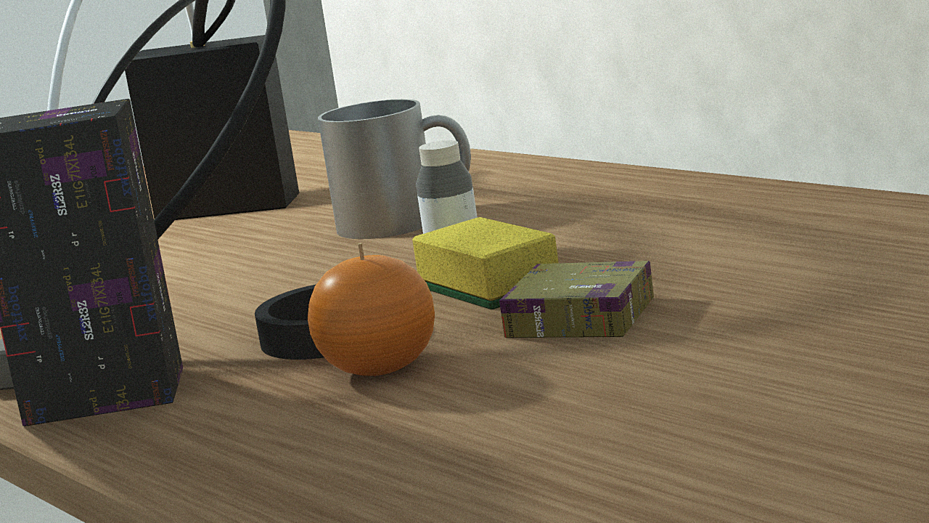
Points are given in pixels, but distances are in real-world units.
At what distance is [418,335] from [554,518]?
234 millimetres

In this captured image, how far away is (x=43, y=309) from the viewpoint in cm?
95.8

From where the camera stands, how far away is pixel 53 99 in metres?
1.119

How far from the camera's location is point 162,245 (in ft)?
4.554

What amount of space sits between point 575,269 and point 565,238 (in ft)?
0.594

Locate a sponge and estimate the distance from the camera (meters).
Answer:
(480, 258), 1.067 meters

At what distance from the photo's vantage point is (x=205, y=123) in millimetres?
1448

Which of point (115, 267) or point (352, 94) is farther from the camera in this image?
point (352, 94)

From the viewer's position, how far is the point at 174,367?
39.62 inches

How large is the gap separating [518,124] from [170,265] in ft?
1.684

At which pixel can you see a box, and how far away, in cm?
(577, 300), 98.6 cm

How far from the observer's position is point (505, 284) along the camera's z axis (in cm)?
107.6

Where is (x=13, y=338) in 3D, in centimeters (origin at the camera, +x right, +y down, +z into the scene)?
(-27.6, 4.7, 96.1)

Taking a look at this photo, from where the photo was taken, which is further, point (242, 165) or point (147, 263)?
point (242, 165)

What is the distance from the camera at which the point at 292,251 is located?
1304 millimetres

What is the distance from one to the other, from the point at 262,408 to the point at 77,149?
190 mm

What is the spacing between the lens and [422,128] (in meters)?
1.318

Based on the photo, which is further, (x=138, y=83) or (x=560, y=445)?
(x=138, y=83)

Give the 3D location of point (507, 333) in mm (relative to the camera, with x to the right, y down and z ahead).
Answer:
(28, 47, 1010)
